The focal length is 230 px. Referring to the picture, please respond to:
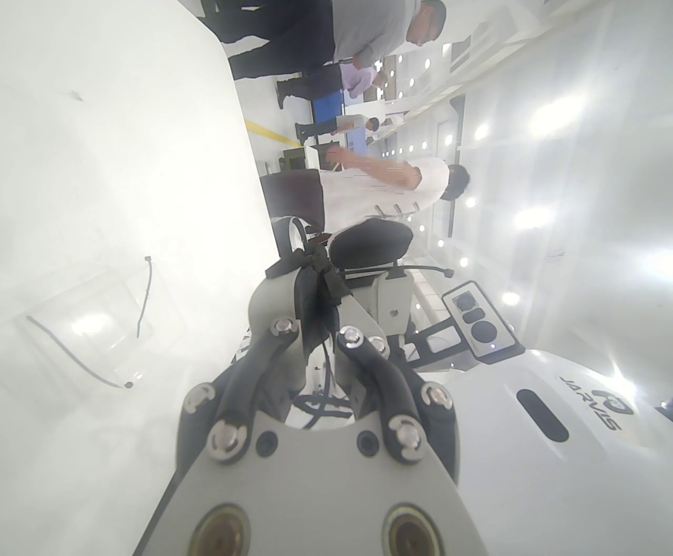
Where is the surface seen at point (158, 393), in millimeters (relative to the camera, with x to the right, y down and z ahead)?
(-206, 146, 293)

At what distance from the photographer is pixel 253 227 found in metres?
0.638

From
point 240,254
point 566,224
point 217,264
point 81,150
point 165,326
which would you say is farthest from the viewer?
point 566,224

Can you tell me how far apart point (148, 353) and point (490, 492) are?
444 mm

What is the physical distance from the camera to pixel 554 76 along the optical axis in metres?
2.996

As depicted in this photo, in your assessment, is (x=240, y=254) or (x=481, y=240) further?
(x=481, y=240)

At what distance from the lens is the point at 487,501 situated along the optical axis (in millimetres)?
276

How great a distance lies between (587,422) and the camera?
0.276 meters

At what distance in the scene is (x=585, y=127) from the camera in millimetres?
2750

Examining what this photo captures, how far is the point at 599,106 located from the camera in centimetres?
261.4

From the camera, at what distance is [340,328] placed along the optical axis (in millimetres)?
98

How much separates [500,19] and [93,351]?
215.75 inches

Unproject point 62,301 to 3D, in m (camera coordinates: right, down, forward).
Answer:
(-0.231, 0.022, 0.207)

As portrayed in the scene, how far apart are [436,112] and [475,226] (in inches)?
111.68

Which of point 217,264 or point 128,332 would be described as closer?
point 128,332

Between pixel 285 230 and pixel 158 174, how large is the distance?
2067 mm

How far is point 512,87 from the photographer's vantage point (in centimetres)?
355.1

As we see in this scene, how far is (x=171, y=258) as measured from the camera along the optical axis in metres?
0.338

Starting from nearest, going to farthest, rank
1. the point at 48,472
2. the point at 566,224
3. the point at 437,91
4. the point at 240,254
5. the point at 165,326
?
the point at 48,472 → the point at 165,326 → the point at 240,254 → the point at 566,224 → the point at 437,91

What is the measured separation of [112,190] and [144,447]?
0.294 meters

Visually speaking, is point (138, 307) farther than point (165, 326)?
No

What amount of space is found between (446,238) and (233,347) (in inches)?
232.37

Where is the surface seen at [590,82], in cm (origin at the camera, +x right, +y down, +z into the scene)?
(304.1, -220.3, 266.5)
